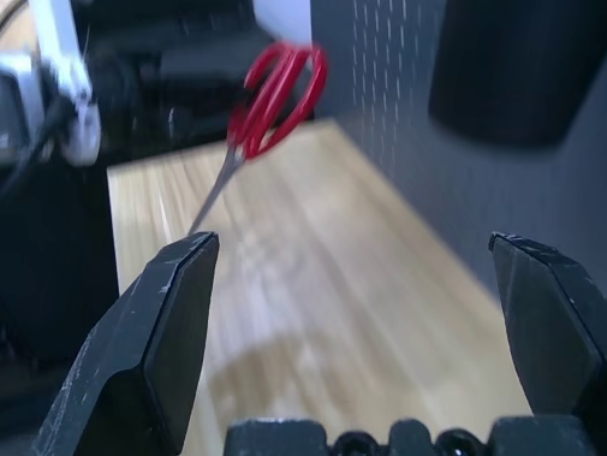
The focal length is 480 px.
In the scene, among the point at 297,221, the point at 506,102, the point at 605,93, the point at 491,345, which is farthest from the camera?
the point at 297,221

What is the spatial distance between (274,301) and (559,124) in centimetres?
27.1

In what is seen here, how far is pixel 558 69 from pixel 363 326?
0.829 ft

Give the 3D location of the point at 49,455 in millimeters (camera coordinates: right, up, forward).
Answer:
(-35, -31, 66)

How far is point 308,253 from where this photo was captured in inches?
17.54

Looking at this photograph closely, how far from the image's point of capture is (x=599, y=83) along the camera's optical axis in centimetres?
24.7

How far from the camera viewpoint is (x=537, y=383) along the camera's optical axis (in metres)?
0.096

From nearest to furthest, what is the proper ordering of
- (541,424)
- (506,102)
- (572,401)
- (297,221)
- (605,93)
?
1. (541,424)
2. (572,401)
3. (506,102)
4. (605,93)
5. (297,221)

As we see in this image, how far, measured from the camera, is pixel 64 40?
0.264 metres

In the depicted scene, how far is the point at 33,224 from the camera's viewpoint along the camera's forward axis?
0.818 m

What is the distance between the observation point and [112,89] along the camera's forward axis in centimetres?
26.9

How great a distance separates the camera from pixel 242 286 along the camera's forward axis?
416mm

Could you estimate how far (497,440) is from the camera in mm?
58

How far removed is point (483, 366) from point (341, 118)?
36.0 centimetres

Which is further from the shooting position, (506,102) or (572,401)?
(506,102)

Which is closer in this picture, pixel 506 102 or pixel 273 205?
pixel 506 102

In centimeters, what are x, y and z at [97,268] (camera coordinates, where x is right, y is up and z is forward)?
(-38.5, -7.6, 90.6)

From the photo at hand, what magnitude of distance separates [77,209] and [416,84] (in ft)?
2.090

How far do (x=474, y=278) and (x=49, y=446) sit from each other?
38.8 cm

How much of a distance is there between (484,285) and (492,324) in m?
0.038

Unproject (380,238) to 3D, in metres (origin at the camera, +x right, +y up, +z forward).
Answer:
(0.074, -0.010, 0.456)

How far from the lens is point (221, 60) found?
3.530 ft

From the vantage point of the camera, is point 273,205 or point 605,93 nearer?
point 605,93
